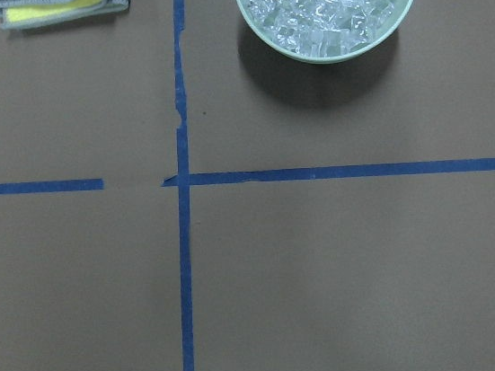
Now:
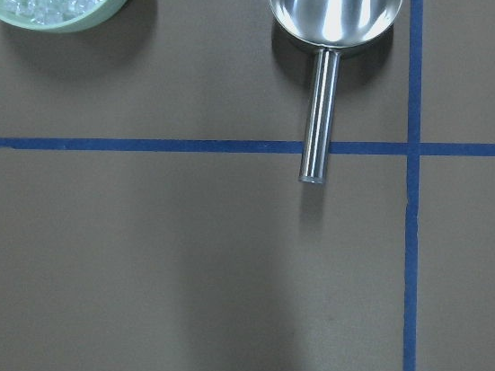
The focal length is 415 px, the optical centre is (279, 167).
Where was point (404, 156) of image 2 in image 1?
out of view
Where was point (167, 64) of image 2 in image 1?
[414, 87]
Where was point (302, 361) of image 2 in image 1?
out of view
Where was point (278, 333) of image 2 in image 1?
out of view
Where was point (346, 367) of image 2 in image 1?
out of view
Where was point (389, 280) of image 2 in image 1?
out of view
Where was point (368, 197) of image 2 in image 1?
out of view
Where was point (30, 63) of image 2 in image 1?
[272, 96]
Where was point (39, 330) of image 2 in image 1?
[299, 364]
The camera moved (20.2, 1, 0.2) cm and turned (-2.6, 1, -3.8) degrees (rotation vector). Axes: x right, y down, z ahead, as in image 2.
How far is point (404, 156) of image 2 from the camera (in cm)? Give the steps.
Match in image 1: out of view, so can't triangulate
Depth by eye ≈ 32.7 cm
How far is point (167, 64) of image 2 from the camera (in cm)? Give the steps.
Match in image 1: (414, 87)
Lens distortion: small
Corrected for the turn = (414, 87) rotated by (2.6, -1, 3.8) degrees = (413, 77)
Disparity in x = 413 - 167 = 246 px
Pixels from centre = 413 - 279 = 134 px
Depth = (focal length * move right - pixels from centre * move ahead) / disparity = (415 * 20.2 - 134 * 0.2) / 246 = (8383 - 26.8) / 246 = 8356.2 / 246 = 34.0 cm
